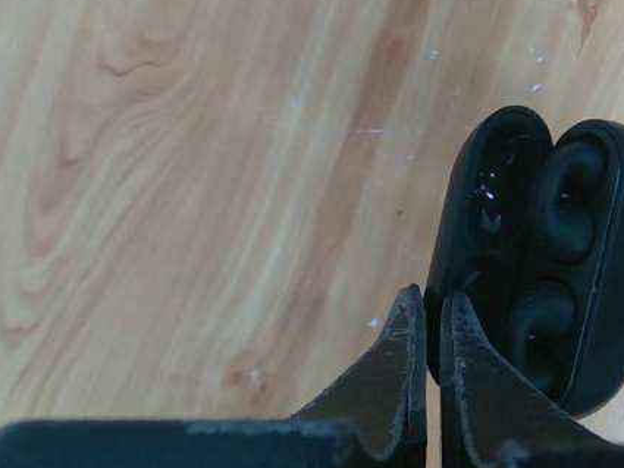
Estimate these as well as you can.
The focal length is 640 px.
[request] distance camera the spot at [433, 82]
A: 344 mm
B: 236 mm
C: 162 mm
D: 501 mm
[reply] B
[request] Of the spot at [407, 437] and the spot at [231, 175], which is a longer way from the camera?
A: the spot at [407, 437]
B: the spot at [231, 175]
[reply] B
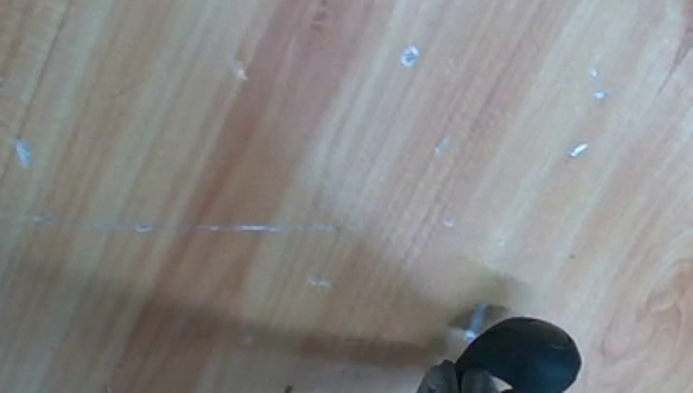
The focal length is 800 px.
[request] distance camera the spot at [128, 290]
A: 125 mm
B: 70 mm
[reply] A
